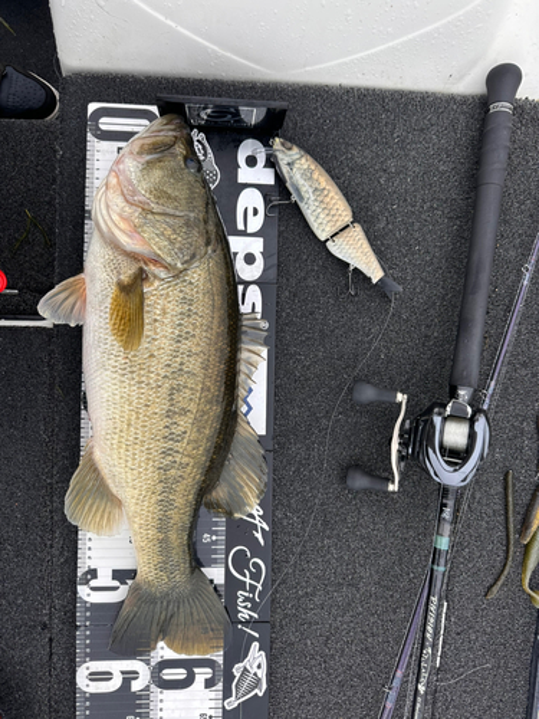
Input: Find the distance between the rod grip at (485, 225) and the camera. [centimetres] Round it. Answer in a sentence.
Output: Looking through the camera, the rod grip at (485, 225) is about 74 centimetres away.
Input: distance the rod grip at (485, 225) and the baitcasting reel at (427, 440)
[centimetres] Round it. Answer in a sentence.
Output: The real-world distance between the rod grip at (485, 225) and the baitcasting reel at (427, 440) is approximately 26 centimetres.
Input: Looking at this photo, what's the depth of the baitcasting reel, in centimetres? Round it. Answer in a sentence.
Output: The distance between the lens and the baitcasting reel is 70 centimetres.
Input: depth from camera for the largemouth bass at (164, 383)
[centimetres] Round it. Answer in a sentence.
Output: The largemouth bass at (164, 383) sits 61 centimetres from the camera.
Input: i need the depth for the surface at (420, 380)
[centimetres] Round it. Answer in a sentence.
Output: In this image, the depth of the surface at (420, 380) is roughly 80 centimetres.
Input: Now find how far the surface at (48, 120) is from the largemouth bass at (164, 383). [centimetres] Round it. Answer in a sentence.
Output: The segment joining the largemouth bass at (164, 383) and the surface at (48, 120) has a length of 39 centimetres.
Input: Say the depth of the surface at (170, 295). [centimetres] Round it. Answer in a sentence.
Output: The camera is separated from the surface at (170, 295) by 60 centimetres.
